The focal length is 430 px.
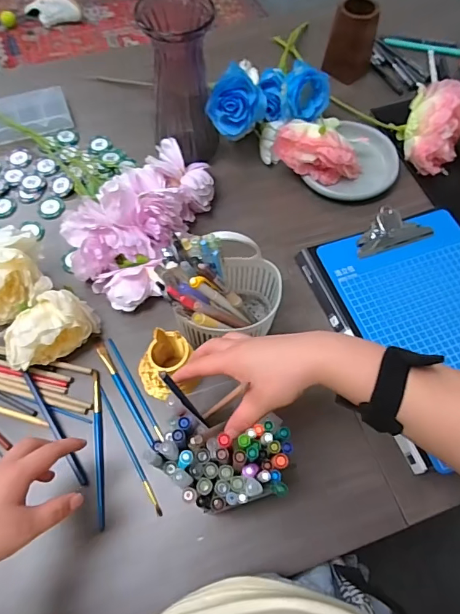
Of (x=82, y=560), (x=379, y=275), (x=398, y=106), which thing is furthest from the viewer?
(x=398, y=106)

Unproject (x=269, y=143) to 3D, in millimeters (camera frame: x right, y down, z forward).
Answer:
(59, -247, 651)

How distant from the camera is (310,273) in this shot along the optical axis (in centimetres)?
58.2

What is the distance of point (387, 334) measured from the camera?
53.6 cm

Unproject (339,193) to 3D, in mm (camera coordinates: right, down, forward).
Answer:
(161, -166, 629)

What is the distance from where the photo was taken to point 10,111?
70.2 cm

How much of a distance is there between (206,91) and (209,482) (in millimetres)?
495

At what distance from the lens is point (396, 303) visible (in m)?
0.557

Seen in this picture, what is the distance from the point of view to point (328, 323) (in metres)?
0.553

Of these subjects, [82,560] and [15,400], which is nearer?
[82,560]

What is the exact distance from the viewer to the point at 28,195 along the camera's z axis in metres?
0.647

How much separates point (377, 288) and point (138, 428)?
349mm

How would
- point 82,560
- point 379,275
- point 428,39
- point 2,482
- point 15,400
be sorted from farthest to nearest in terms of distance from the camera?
1. point 428,39
2. point 379,275
3. point 15,400
4. point 82,560
5. point 2,482

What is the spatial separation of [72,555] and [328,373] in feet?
1.146

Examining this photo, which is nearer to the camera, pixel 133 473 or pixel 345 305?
pixel 133 473

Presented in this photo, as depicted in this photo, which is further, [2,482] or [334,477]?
[334,477]

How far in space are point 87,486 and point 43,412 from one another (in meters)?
0.099

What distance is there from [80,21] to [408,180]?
2.016 metres

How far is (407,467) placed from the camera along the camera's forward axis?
47.6cm

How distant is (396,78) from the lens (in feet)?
2.493

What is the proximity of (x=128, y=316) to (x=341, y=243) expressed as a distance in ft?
1.011

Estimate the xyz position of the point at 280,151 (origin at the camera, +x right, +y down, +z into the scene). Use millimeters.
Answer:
(74, -226, 626)

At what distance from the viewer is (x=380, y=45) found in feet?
2.597
